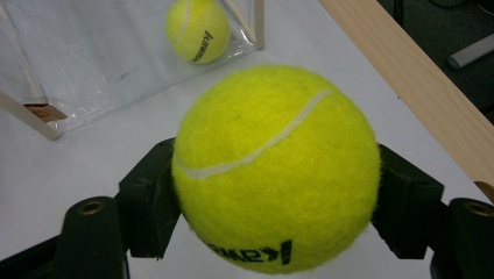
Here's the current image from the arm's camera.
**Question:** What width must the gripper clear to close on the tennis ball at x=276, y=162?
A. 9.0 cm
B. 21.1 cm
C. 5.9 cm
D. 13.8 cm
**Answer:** C. 5.9 cm

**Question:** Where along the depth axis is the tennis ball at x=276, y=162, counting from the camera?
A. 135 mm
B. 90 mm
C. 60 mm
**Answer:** C. 60 mm

